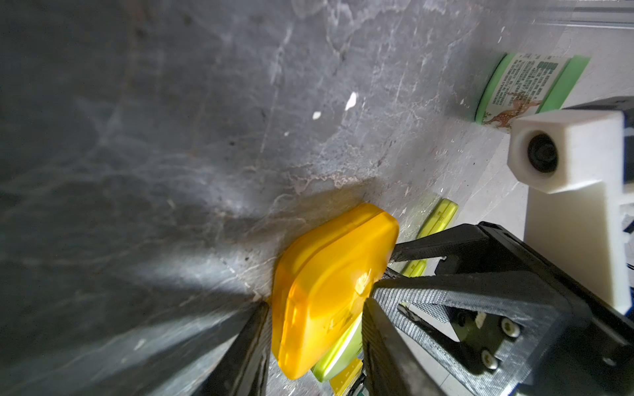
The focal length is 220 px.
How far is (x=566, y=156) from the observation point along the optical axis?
0.098 m

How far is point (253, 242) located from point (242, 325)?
39 mm

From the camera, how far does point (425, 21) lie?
0.281 feet

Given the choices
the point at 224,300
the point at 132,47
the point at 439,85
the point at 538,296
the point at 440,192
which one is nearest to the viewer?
the point at 132,47

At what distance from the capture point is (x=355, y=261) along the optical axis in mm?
92

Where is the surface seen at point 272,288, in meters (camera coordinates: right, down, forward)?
(-0.018, 0.038, 0.092)

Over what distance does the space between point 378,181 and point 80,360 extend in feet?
0.388

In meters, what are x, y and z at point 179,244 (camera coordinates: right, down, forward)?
(-0.033, 0.012, 0.053)

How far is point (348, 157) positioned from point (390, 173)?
0.048 meters

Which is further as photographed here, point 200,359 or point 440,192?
point 440,192

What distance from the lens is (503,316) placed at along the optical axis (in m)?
0.106

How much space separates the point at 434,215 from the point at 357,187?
21.2 centimetres

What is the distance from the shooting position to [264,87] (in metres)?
0.051

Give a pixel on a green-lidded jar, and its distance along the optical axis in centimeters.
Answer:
(528, 89), 17.6 centimeters

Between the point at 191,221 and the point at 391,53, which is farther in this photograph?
the point at 391,53

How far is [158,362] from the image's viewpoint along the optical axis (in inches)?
2.58

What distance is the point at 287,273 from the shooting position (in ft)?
0.264

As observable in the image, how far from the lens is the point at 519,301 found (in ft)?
0.311
